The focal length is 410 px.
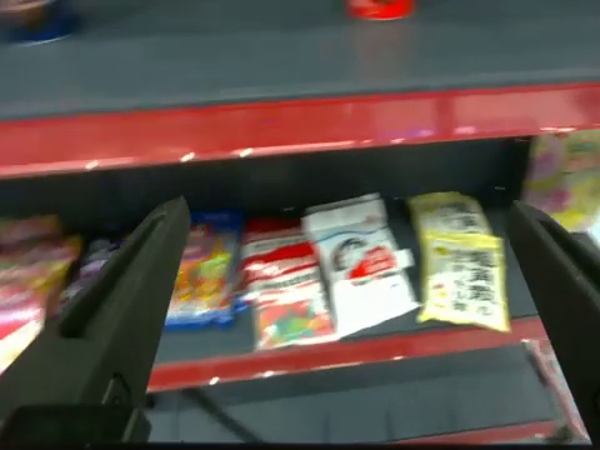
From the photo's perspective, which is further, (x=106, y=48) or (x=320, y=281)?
(x=320, y=281)

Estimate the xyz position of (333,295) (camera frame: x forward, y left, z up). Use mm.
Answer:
(643, -54, -112)

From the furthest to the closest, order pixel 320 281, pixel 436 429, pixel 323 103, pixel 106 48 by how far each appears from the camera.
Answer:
pixel 436 429 > pixel 320 281 > pixel 106 48 > pixel 323 103

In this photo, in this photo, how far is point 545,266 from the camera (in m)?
0.103

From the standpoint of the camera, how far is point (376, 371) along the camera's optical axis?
0.961 metres

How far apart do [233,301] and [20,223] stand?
16.95 inches

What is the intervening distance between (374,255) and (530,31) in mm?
380

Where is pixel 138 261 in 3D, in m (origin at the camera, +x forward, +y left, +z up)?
(0.098, 0.037, -0.009)

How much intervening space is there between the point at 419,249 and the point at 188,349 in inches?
16.44

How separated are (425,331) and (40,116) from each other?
55.0 centimetres

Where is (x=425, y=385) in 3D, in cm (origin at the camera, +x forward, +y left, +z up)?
(93.7, -29.5, -37.5)

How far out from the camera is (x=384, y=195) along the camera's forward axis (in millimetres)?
803

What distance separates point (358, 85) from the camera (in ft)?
1.074

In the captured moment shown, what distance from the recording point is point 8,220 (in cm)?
76.3

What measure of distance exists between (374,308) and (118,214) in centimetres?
49.9

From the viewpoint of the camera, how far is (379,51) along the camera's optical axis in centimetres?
37.2

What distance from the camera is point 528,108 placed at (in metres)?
0.329

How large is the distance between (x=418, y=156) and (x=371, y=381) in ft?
1.750

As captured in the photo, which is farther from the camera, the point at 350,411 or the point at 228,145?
the point at 350,411

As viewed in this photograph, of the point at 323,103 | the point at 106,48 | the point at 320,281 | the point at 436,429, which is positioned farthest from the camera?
the point at 436,429

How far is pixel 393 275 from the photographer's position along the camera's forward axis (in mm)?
653

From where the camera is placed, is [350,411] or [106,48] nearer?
[106,48]

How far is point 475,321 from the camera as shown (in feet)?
1.985
